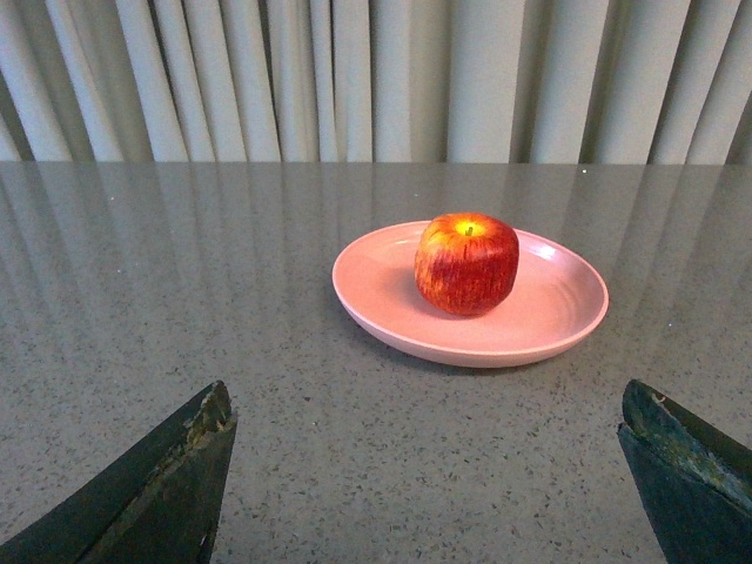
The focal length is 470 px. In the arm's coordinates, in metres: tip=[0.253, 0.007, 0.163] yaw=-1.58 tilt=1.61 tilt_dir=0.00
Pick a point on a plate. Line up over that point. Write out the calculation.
Plate: pixel (555, 306)
Going straight down, the gripper lands: below the picture
Error right in the picture ≈ 0.124 m
Error up in the picture ≈ 0.218 m
Picture right, in the arm's axes = (cos(yaw), sin(yaw)) = (cos(-1.58), sin(-1.58)) = (-0.009, -1.000)
Picture up, in the arm's axes = (-sin(yaw), cos(yaw)) = (1.000, -0.009)
Move = error right · picture right + error up · picture up = 0.124 · (-0.009, -1.000) + 0.218 · (1.000, -0.009) = (0.217, -0.126) m
Goal = tip + move = (0.253, 0.007) + (0.217, -0.126) = (0.470, -0.119) m
Length of the move = √(0.217² + (-0.126)²) = 0.251 m
Already lined up (within 0.02 m)? 0.251 ≥ 0.02, so no
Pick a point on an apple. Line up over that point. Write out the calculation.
Apple: pixel (468, 249)
Going straight down, the gripper lands: below the picture
Error right in the picture ≈ 0.050 m
Error up in the picture ≈ 0.192 m
Picture right, in the arm's axes = (cos(yaw), sin(yaw)) = (cos(-1.58), sin(-1.58)) = (-0.009, -1.000)
Picture up, in the arm's axes = (-sin(yaw), cos(yaw)) = (1.000, -0.009)
Move = error right · picture right + error up · picture up = 0.050 · (-0.009, -1.000) + 0.192 · (1.000, -0.009) = (0.192, -0.052) m
Goal = tip + move = (0.253, 0.007) + (0.192, -0.052) = (0.445, -0.045) m
Length of the move = √(0.192² + (-0.052)²) = 0.199 m
Already lined up (within 0.02 m)? 0.199 ≥ 0.02, so no
